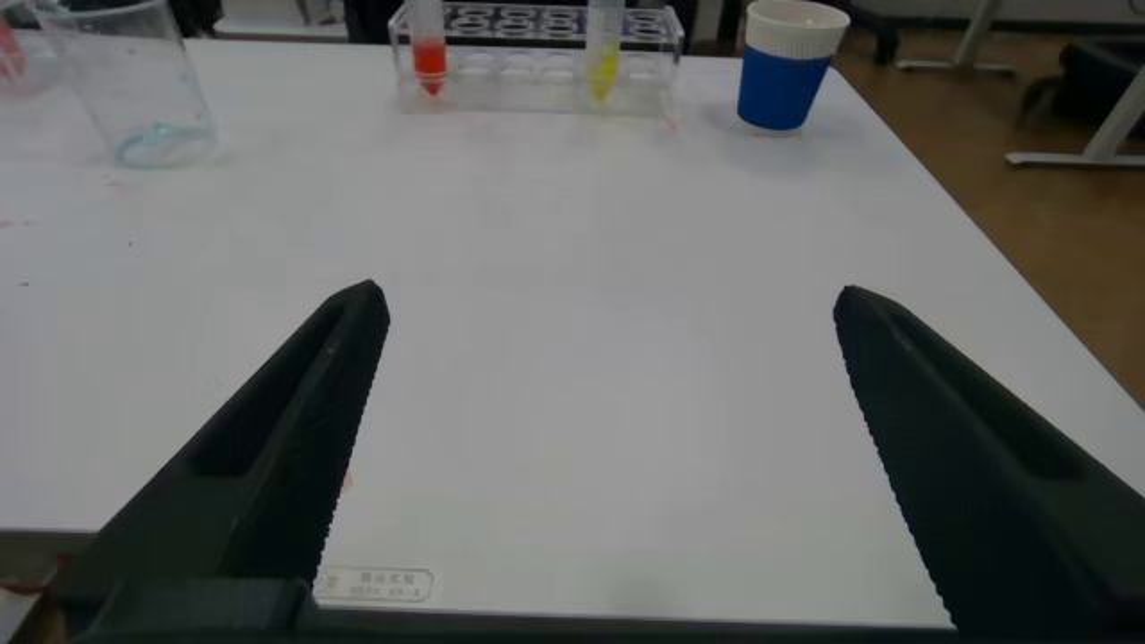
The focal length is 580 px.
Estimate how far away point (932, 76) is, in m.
2.600
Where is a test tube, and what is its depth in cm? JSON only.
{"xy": [426, 56], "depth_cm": 48.6}
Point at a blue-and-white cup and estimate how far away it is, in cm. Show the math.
Position in the image: (797, 27)
Opposite edges: (743, 60), (825, 68)
Apparent span = √((825 - 743)² + (68 - 60)²) = 82 px
Physical span ≈ 6.3 cm
Distance = focal length × physical span / apparent span = 580 × 6.3 / 82 = 44.6 cm
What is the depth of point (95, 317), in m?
0.312
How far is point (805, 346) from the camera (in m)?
0.312
